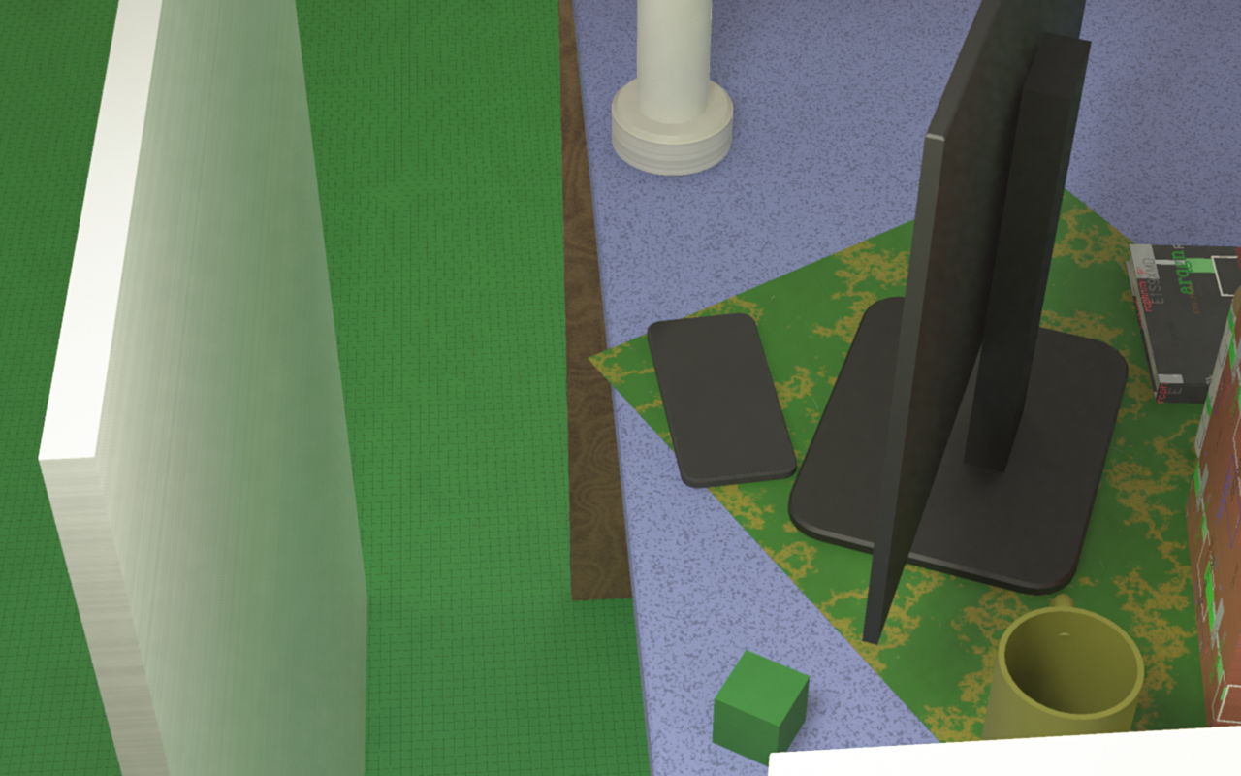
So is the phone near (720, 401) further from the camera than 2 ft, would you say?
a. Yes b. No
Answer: a.
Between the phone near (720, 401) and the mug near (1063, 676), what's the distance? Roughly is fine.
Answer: 1 ft
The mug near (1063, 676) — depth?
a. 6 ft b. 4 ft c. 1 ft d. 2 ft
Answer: b.
